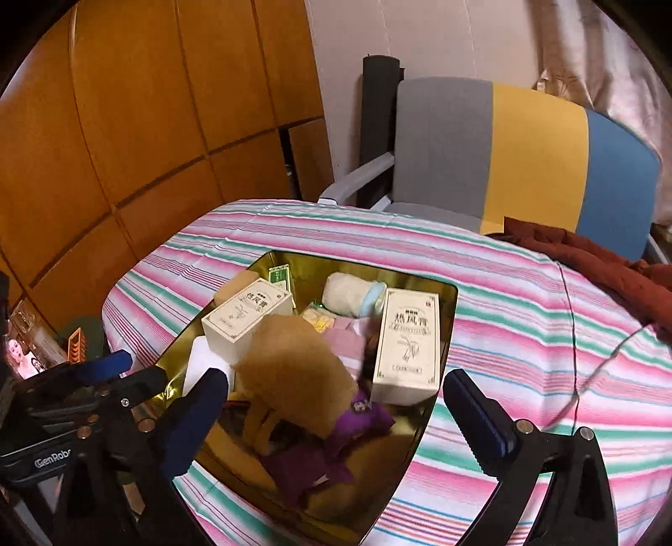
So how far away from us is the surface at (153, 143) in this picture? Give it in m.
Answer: Maybe 0.550 m.
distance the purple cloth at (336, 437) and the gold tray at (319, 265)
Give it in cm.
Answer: Around 22.8 cm, point to point.
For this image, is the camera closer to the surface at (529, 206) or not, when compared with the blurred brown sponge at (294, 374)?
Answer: No.
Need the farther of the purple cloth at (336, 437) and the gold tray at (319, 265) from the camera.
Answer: The gold tray is the more distant one.
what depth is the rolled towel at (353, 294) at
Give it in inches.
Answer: Maybe 11.6 in.
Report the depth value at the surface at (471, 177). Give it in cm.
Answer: 76.6 cm, roughly.
